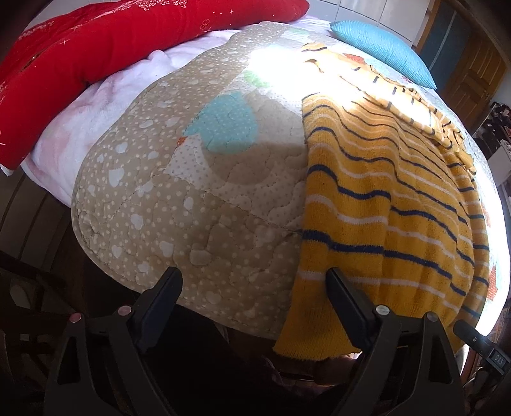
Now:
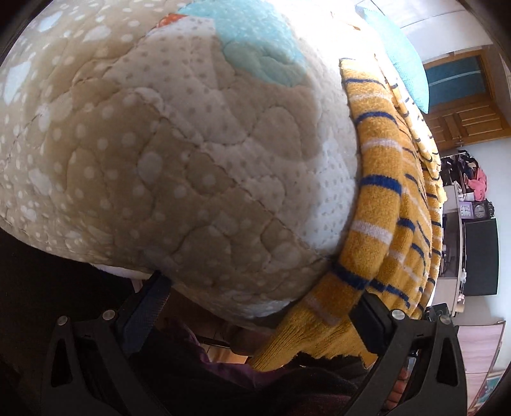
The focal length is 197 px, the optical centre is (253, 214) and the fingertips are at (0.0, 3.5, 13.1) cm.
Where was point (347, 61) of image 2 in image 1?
[305, 100]
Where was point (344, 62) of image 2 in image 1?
[304, 102]
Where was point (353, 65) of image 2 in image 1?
[309, 101]
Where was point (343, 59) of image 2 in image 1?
[304, 99]
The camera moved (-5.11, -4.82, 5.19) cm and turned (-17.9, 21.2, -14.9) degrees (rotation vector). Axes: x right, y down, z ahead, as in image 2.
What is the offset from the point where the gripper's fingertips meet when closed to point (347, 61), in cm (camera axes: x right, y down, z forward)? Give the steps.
Same point in image 1: (305, 100)
Lens distortion: too large to triangulate
Depth by eye: about 11.6 cm
Right of the camera: about 8.0 cm
Down from the camera: about -13.0 cm
Offset = (right, down, depth) - fingertips = (8.0, -13.0, 11.6) - (0.0, 3.5, 13.1) = (8.0, -16.5, -1.5) cm
If I closed now, would that point be between the fingertips? no
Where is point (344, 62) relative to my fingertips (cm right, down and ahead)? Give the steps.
Same point in image 1: (304, 102)
Lens distortion: too large to triangulate
Depth by eye: about 11.5 cm
Right of the camera: about 7.6 cm
Down from the camera: about -12.6 cm
Offset = (right, down, depth) - fingertips = (7.6, -12.6, 11.5) - (0.0, 3.5, 13.1) = (7.6, -16.1, -1.6) cm
If I closed now, would that point be between the fingertips? no
